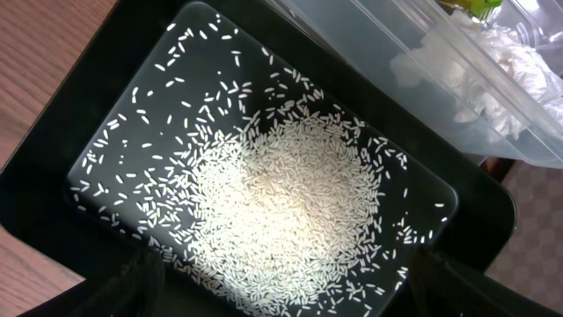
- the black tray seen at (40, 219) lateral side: left
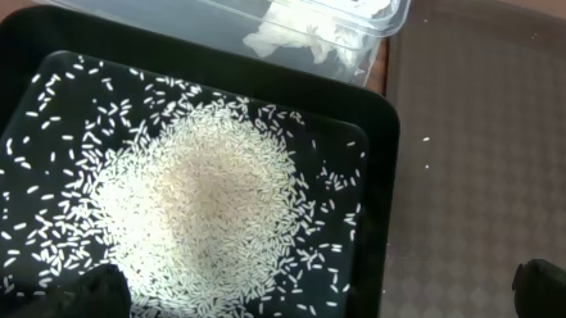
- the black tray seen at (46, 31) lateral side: left
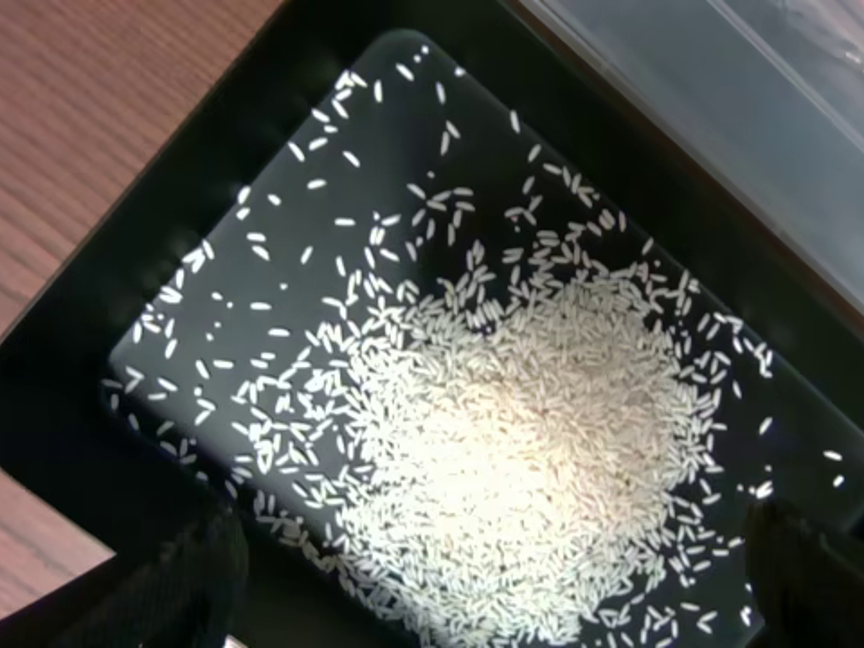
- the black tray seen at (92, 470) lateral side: left
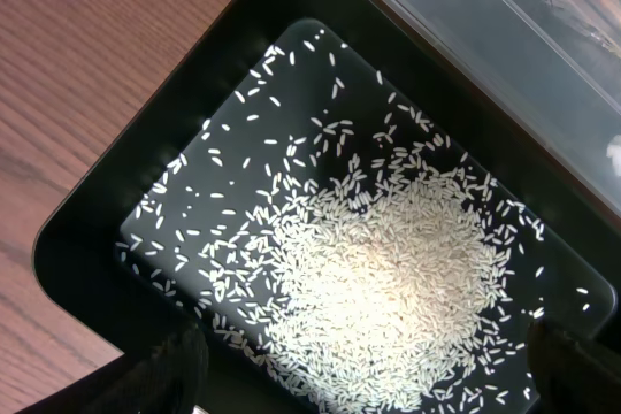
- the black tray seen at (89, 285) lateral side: left
